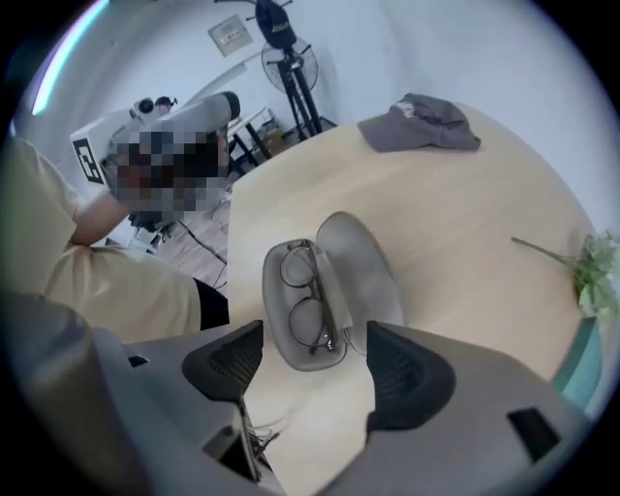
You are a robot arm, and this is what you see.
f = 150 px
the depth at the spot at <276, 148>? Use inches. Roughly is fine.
84 inches
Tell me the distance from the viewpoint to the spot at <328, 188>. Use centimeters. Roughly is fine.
29 centimeters
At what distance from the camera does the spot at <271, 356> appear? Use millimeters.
194 millimeters
